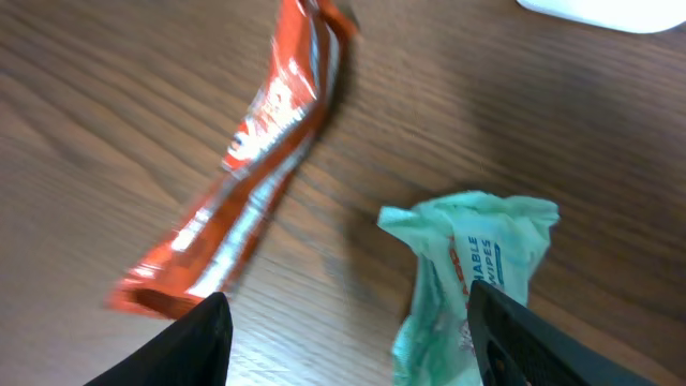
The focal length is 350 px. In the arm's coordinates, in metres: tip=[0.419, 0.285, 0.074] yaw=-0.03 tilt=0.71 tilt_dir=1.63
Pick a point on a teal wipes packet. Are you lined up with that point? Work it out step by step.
Teal wipes packet: pixel (475, 234)
Where the gripper would land if it went straight down: (351, 306)
Gap right in the image ≈ 0.048 m
Gap up in the image ≈ 0.028 m
Image right, in the arm's axes = (cos(yaw), sin(yaw)) = (cos(-0.03), sin(-0.03)) = (1.000, -0.030)
Image up, in the arm's axes = (-sin(yaw), cos(yaw)) = (0.030, 1.000)
Move = gap right × image right + gap up × image up = 0.048 × (1.000, -0.030) + 0.028 × (0.030, 1.000) = (0.049, 0.027) m
Target = tip + move = (0.419, 0.285) + (0.049, 0.027) = (0.468, 0.312) m
Distance to move = √(0.049² + 0.027²) = 0.056 m
Lined up (within 0.02 m)? 0.056 ≥ 0.02, so no
